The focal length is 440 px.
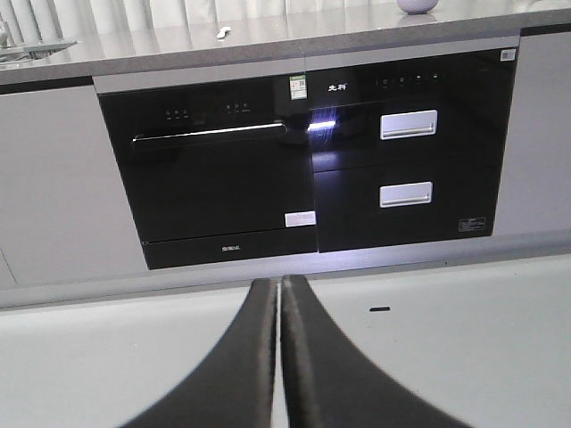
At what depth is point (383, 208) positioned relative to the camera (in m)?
1.433

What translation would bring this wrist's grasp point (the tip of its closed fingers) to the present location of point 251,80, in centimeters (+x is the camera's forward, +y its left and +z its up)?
(110.6, 6.3, 34.7)

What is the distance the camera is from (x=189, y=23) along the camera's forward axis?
1739 mm

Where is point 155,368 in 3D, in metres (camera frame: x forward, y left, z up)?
(1.329, 0.352, -0.517)

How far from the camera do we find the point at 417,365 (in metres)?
1.178

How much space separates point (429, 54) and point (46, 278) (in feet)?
4.562

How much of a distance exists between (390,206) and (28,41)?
60.11 inches

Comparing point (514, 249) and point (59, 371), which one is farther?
point (514, 249)

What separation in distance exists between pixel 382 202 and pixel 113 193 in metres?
0.841

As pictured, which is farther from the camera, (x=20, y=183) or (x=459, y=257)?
(x=459, y=257)

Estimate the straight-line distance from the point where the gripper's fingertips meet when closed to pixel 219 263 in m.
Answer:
1.483

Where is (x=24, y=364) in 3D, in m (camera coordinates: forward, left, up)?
(1.315, 0.733, -0.498)

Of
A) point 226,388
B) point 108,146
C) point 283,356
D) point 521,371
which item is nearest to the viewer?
point 226,388

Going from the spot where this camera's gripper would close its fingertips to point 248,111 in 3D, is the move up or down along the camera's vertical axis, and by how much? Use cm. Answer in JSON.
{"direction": "up", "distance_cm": 26.9}

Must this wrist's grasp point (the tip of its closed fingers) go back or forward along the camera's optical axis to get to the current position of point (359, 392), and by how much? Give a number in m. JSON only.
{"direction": "back", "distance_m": 0.052}

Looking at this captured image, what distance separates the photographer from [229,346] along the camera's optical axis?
8.3 centimetres

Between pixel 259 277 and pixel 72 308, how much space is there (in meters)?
0.689

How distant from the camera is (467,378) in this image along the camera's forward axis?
3.690 feet

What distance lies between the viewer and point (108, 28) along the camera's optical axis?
176.4cm

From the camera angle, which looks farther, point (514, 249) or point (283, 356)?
point (514, 249)

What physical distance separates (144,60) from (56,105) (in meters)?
0.282

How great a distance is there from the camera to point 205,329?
57.54 inches

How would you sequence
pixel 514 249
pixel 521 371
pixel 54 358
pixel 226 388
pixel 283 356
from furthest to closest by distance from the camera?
pixel 514 249 > pixel 54 358 > pixel 521 371 > pixel 283 356 > pixel 226 388

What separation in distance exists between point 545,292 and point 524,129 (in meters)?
0.506

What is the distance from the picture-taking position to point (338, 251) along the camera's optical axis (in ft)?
4.952

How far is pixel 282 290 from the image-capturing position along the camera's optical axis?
10.7 cm

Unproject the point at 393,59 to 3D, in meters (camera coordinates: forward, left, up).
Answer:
(1.210, -0.324, 0.370)
